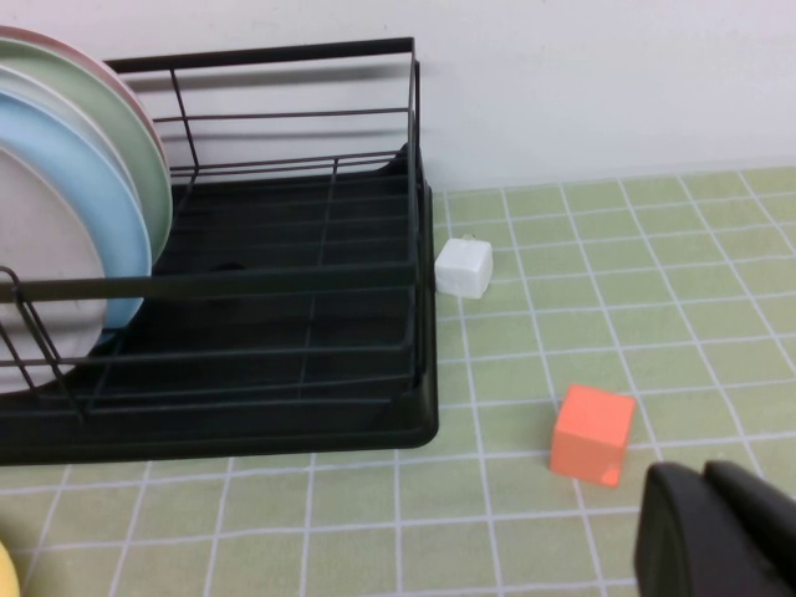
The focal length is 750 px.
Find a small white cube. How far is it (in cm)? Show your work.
Pixel: (464, 266)
Edges: (434, 264), (492, 271)
Span in the image = √((492 - 434)² + (271 - 264)²) = 58 px
True span ≈ 4.7 cm
Depth = focal length × true span / span in the image = 750 × 4.7 / 58 = 60.8 cm
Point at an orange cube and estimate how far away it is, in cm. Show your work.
Pixel: (592, 432)
Edges: (580, 480), (602, 390)
Span in the image = √((602 - 580)² + (480 - 390)²) = 93 px
True span ≈ 5.3 cm
Depth = focal length × true span / span in the image = 750 × 5.3 / 93 = 42.7 cm
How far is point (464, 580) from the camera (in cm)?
39.8
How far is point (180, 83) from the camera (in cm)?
67.0
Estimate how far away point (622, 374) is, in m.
0.50
